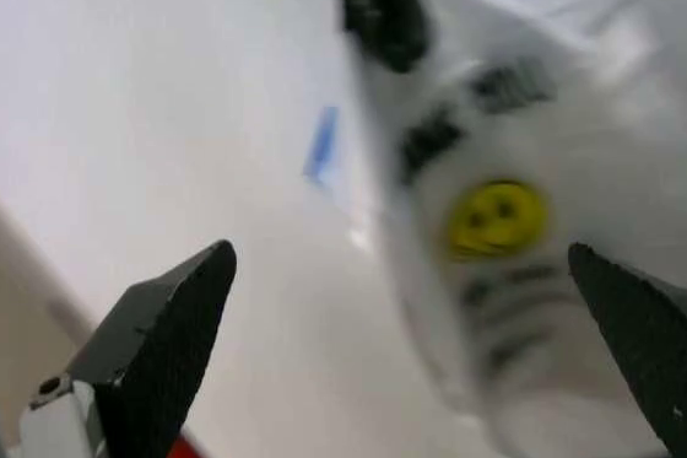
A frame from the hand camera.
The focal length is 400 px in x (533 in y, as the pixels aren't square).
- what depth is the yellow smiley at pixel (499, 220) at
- About 37.9 centimetres.
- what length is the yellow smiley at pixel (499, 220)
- About 9.1 centimetres.
